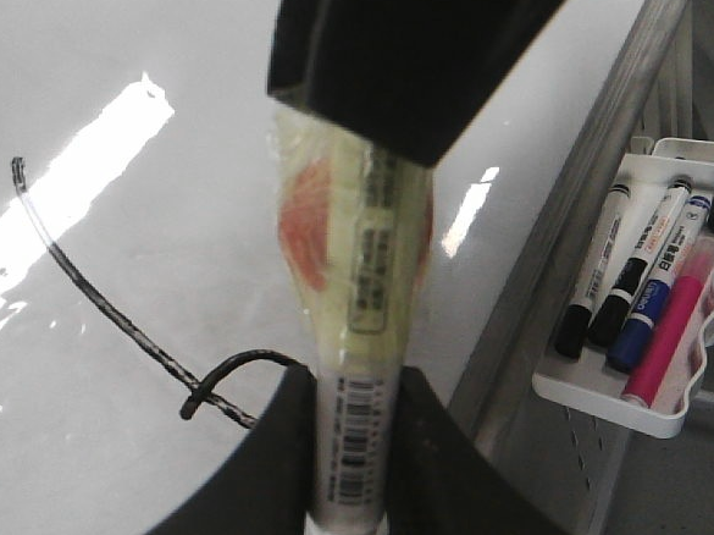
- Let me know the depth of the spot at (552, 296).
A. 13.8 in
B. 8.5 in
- B
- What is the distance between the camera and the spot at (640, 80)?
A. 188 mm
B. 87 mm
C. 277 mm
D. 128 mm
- C
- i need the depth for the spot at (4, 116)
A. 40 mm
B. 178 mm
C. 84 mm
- B
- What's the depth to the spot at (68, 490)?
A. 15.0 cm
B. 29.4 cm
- A
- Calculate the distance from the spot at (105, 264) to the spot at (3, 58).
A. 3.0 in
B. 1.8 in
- A
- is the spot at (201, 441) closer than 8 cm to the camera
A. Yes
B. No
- B
